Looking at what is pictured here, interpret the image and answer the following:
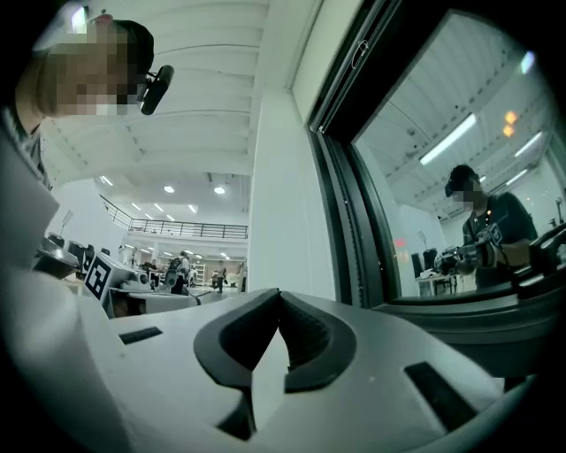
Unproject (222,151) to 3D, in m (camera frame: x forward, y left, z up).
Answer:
(1.613, 0.799, 1.008)

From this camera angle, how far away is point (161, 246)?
3624 millimetres

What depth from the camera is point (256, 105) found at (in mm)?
975

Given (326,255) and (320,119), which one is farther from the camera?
(320,119)

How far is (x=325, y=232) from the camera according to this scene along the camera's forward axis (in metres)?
0.405

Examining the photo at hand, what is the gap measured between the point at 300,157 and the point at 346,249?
1.266 ft

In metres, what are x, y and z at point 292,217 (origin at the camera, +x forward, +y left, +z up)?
(0.398, -0.035, 0.023)

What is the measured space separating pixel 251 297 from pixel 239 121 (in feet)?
5.716

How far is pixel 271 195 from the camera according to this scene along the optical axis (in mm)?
410

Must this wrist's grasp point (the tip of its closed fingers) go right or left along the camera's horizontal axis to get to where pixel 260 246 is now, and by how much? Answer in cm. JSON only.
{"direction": "left", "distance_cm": 4.7}

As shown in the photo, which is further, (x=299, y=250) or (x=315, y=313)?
(x=299, y=250)

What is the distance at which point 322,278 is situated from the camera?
0.350m

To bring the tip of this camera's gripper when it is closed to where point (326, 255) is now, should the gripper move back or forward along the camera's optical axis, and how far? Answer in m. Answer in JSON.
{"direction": "forward", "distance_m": 0.271}

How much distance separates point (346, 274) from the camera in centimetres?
34.4

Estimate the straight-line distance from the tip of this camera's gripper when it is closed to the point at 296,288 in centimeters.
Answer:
25.2

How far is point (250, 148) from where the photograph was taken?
1450 millimetres

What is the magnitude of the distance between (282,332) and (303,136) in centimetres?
70.0

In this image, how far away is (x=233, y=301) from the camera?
8.0 cm

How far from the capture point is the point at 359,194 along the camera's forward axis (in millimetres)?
405

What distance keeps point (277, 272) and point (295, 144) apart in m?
0.517

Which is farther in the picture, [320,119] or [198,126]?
[198,126]

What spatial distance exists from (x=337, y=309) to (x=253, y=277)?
0.279 meters

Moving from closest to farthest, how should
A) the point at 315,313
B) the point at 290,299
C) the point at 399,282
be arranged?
the point at 315,313
the point at 290,299
the point at 399,282

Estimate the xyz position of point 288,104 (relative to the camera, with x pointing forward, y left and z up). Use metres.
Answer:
(0.678, -0.052, 0.765)

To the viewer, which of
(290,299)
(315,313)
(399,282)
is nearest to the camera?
(315,313)

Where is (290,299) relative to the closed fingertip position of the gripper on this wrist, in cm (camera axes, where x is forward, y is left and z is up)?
(-1.6, -1.4, -0.2)

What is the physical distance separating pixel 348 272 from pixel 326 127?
0.563 meters
